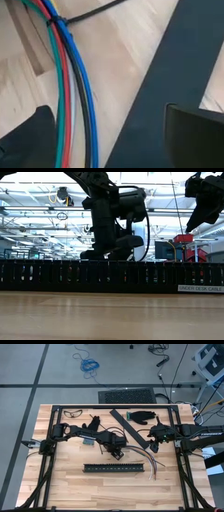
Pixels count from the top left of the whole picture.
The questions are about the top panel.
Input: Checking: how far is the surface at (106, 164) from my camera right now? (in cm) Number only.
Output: 24.4
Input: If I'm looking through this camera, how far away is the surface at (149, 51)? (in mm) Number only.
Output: 279
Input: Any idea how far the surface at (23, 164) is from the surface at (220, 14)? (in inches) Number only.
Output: 10.3
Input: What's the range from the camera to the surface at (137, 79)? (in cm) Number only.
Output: 27.1
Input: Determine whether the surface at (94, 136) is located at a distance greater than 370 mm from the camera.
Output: nope
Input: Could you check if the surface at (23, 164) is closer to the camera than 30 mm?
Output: nope
